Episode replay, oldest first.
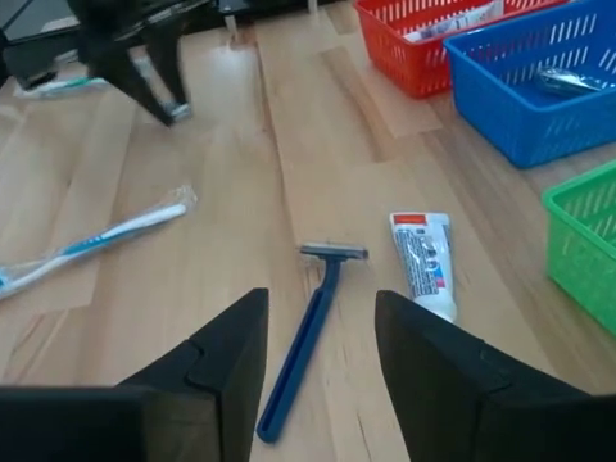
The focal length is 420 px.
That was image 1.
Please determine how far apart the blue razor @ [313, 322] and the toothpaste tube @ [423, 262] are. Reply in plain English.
0.069 meters
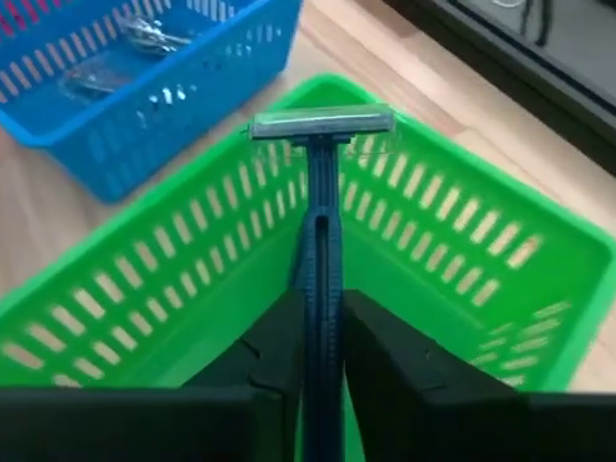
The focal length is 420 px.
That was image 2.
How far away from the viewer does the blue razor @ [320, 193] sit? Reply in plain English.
The blue razor @ [320, 193] sits about 0.115 meters away.
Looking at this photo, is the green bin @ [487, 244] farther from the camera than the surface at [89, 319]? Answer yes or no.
Yes.
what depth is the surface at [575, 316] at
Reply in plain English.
About 0.110 meters from the camera.
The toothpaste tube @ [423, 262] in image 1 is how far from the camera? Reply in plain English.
Depth: 0.235 meters.
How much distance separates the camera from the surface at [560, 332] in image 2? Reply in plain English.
0.111 meters or so.
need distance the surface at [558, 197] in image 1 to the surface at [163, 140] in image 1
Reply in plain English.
Somewhere around 0.316 meters.
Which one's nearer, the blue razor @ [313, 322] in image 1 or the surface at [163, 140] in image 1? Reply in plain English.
The blue razor @ [313, 322] in image 1, I think.
